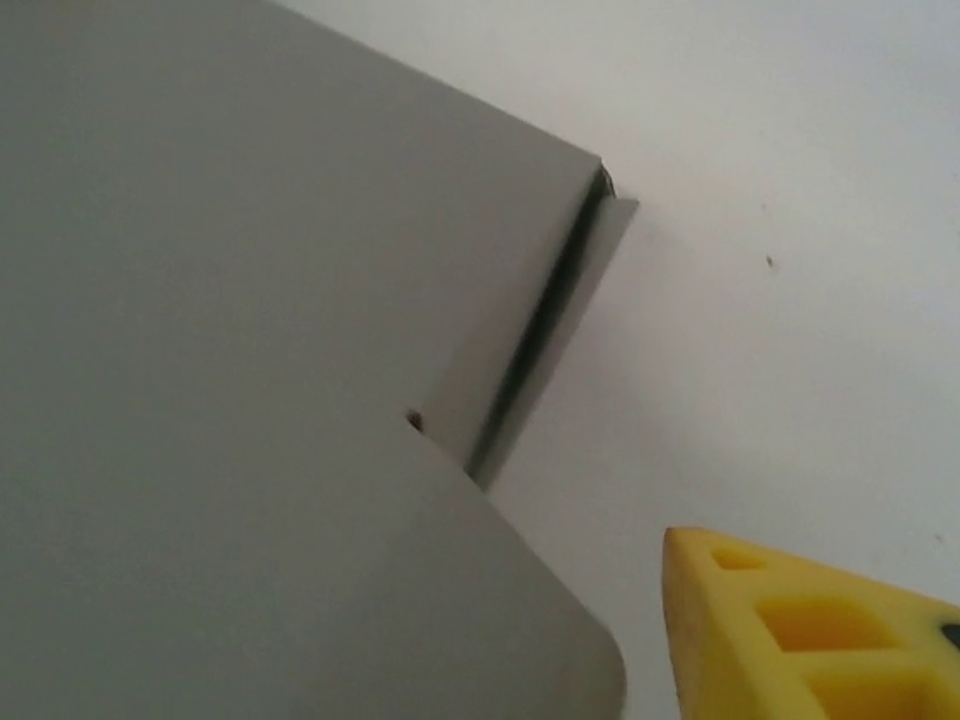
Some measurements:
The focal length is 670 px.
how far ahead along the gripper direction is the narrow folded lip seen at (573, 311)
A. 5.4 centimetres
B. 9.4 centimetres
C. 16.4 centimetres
B
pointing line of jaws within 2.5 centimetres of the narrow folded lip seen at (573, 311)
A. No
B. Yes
B
